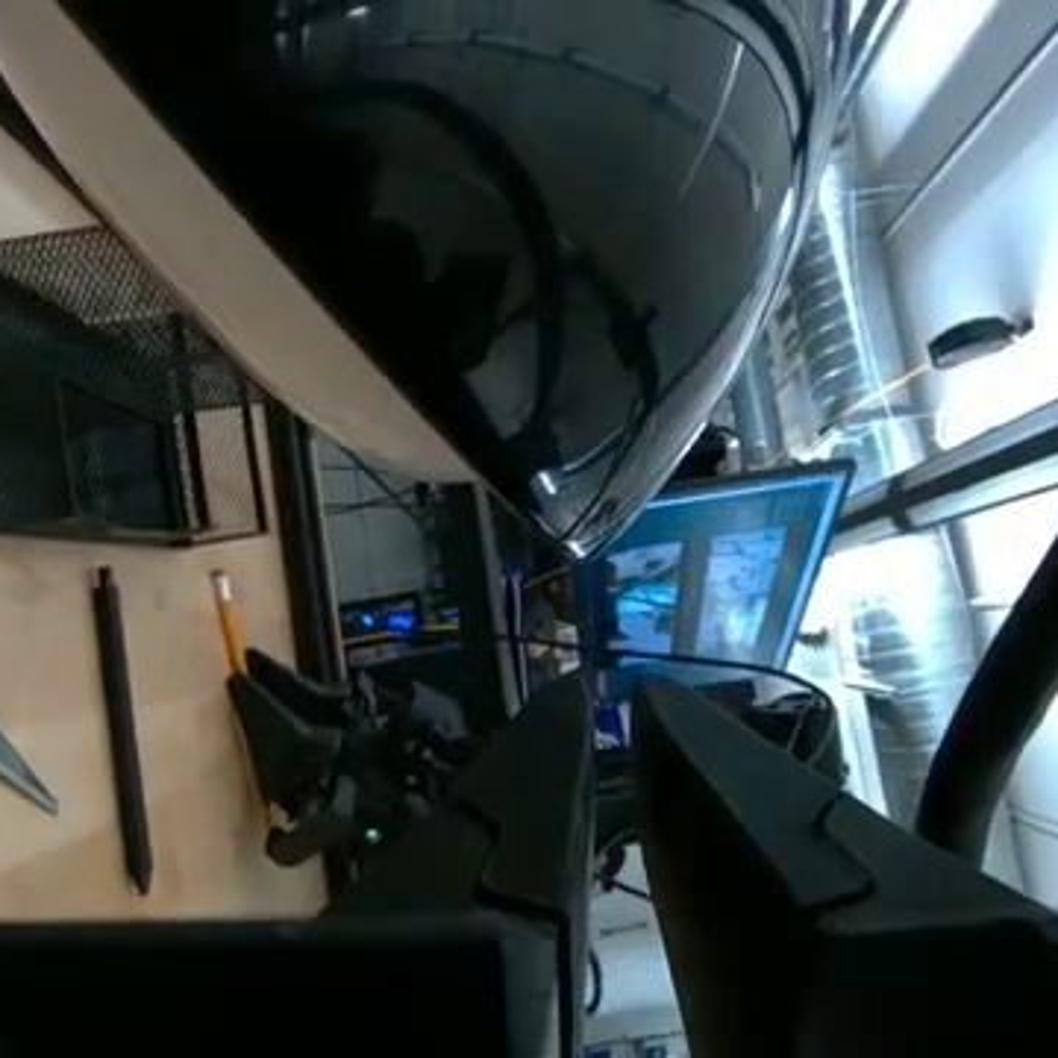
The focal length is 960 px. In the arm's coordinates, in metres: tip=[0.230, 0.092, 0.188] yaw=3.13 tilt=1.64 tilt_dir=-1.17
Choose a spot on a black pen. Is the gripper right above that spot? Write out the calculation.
Black pen: at (116, 689)
Where the gripper would land: left of the picture
Gap right in the picture ≈ -0.007 m, ignoring height (the point only appears right of the landing spot because of the viewpoint)
Gap up in the picture ≈ 0.309 m
Picture right, in the arm's axes = (cos(yaw), sin(yaw)) = (cos(3.13), sin(3.13)) = (-1.000, 0.012)
Picture up, in the arm's axes = (-sin(yaw), cos(yaw)) = (-0.012, -1.000)
Move = gap right × picture right + gap up × picture up = -0.007 × (-1.000, 0.012) + 0.309 × (-0.012, -1.000) = (0.003, -0.309) m
Goal = tip + move = (0.230, 0.092) + (0.003, -0.309) = (0.233, -0.217) m
Length of the move = √(0.003² + (-0.309)²) = 0.309 m
Lined up (within 0.02 m)? 0.309 ≥ 0.02, so no
